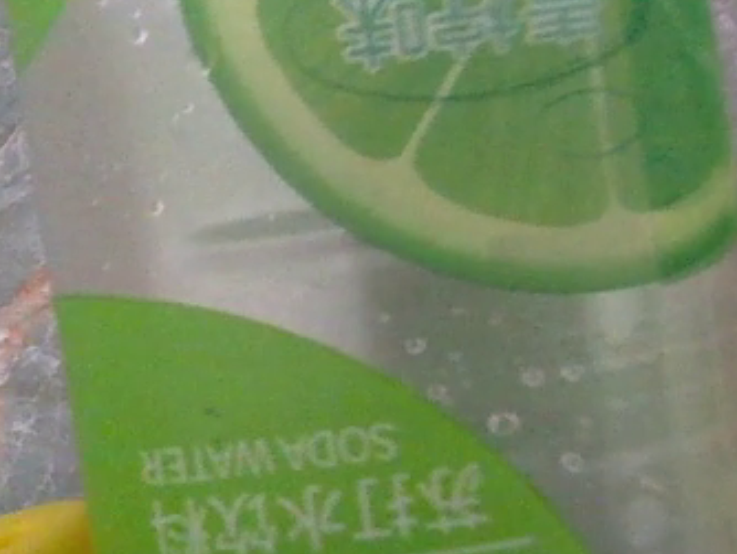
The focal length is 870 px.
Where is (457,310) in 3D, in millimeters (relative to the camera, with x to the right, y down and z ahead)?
(6, 2, 58)

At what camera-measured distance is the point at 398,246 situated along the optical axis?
0.057 meters

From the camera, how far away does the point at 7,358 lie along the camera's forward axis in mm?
124

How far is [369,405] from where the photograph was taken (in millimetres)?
59

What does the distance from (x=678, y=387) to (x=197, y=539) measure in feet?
0.114

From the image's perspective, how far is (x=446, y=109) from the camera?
0.186ft

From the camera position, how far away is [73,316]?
0.211ft

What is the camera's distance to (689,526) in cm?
6.1

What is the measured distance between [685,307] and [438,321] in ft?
0.058

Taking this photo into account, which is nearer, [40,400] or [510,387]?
[510,387]

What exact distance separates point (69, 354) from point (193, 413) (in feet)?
0.038

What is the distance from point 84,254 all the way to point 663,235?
4.0 centimetres

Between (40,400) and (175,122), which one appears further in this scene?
(40,400)

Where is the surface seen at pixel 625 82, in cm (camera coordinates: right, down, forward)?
(1.8, -1.3, 5.8)

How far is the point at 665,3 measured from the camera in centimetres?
5.8

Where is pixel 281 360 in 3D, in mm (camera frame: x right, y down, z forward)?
(-6, 5, 59)

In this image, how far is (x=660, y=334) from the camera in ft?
0.195

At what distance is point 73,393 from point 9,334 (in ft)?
0.207

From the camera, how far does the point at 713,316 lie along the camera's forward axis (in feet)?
0.201

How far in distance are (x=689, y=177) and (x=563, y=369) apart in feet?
0.054

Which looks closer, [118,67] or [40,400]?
[118,67]
